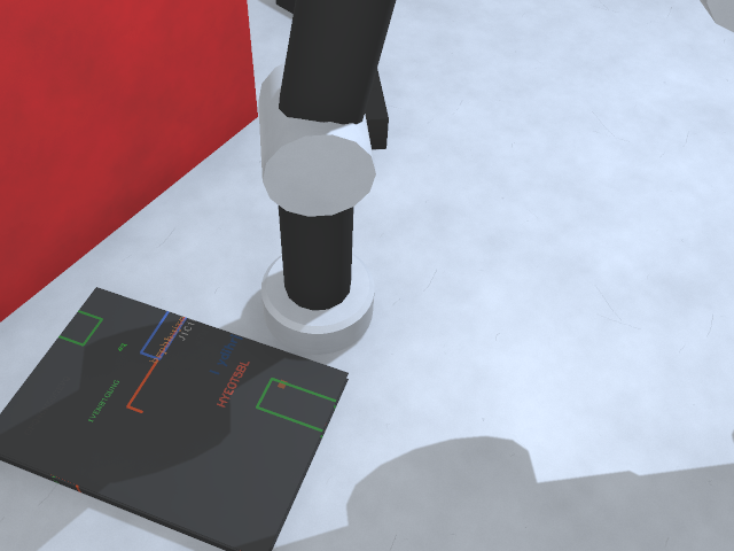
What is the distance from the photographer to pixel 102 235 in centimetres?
62.4

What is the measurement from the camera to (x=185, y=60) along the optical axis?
0.605 m

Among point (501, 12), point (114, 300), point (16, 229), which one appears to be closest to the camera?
point (16, 229)

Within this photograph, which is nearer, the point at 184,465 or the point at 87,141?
the point at 184,465

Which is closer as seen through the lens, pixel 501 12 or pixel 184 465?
pixel 184 465

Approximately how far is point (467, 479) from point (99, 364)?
0.270 m

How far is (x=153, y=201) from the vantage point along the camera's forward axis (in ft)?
2.154

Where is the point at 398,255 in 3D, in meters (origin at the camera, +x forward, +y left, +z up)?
(0.629, -0.026, 0.017)

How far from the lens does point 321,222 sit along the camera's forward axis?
47.6 cm

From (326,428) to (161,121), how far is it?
28.4cm

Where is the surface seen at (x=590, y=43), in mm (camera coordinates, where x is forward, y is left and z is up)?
(827, -242, 252)

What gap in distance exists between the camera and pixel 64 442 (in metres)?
0.505

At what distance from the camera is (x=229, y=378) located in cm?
54.0

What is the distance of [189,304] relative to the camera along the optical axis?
23.23 inches

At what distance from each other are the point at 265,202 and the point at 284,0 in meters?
0.293

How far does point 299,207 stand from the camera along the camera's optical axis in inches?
17.62

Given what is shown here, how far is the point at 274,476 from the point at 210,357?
0.343 ft

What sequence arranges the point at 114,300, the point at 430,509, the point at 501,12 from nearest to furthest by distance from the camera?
the point at 430,509
the point at 114,300
the point at 501,12

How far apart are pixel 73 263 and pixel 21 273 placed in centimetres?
5.0

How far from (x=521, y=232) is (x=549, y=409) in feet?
0.555

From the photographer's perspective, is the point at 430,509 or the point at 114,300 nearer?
the point at 430,509

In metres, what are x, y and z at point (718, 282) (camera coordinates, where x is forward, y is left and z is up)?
(0.624, -0.288, -0.006)

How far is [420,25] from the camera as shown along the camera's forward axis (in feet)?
2.739
